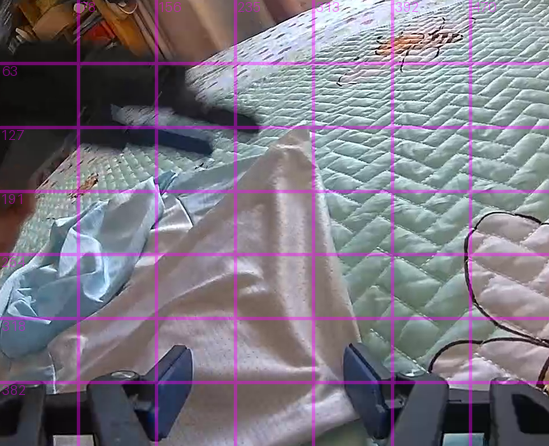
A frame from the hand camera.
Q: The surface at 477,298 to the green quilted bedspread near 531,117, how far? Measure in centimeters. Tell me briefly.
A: Somewhere around 13.0 cm.
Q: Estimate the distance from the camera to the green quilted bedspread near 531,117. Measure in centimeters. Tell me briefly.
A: It's 20.6 cm away.
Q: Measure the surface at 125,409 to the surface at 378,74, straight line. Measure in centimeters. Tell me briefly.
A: The distance is about 38.7 cm.
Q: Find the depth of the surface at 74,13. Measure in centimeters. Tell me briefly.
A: 195.9 cm or so.
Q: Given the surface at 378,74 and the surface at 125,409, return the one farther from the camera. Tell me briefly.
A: The surface at 378,74 sits farther back.
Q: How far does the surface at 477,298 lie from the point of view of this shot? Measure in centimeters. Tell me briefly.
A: That's 13.7 cm.
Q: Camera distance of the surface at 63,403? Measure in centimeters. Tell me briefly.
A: Looks like 8.2 cm.
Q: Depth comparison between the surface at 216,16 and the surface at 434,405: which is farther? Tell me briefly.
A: It's the surface at 216,16.
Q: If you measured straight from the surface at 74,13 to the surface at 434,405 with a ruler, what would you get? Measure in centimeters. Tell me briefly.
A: roughly 246.7 cm
